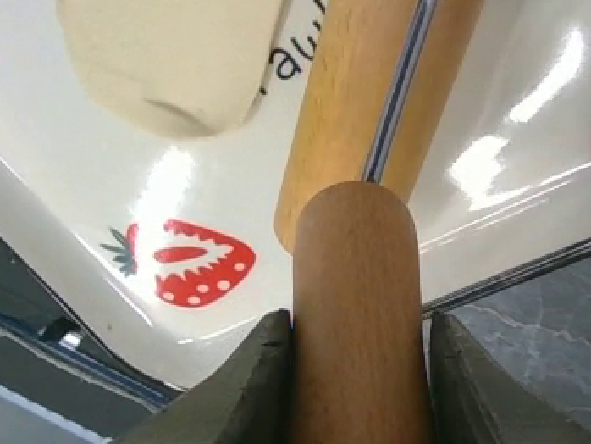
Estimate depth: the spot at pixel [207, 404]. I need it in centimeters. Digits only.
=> 9.7
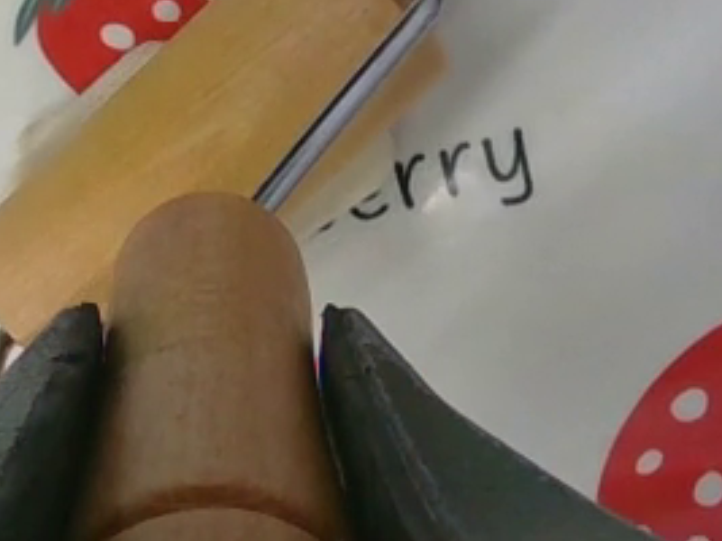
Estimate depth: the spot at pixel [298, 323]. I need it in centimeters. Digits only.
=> 14.3
